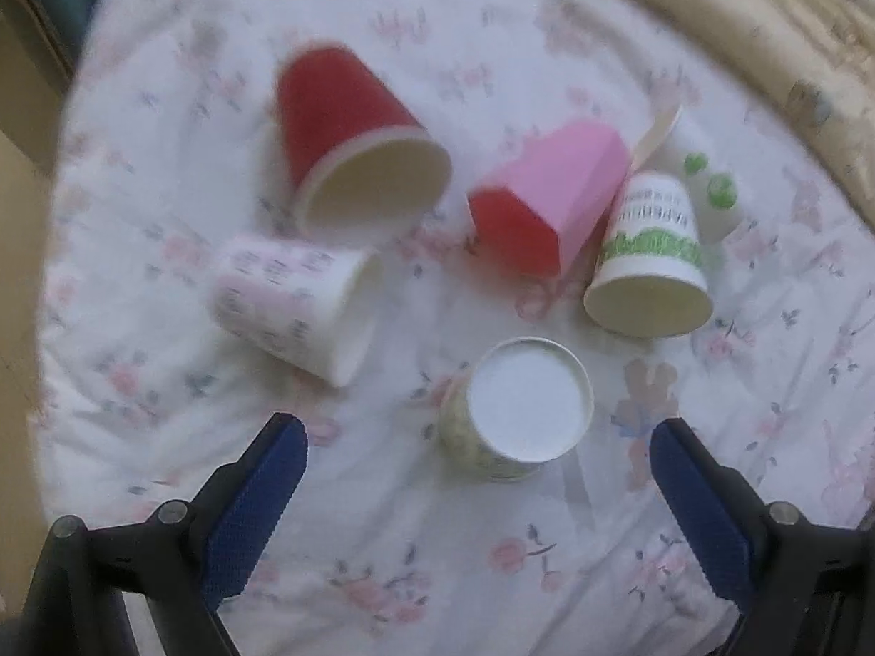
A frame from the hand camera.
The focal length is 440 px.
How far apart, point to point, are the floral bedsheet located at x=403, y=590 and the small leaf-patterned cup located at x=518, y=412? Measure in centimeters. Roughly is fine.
12 cm
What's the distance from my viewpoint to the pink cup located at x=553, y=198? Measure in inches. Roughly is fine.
9 in
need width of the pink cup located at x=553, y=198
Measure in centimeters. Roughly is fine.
6 cm
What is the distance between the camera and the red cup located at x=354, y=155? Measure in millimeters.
183 mm
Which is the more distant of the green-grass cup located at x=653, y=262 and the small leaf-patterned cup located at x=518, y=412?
The green-grass cup
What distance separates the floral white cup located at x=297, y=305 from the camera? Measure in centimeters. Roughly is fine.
18 cm
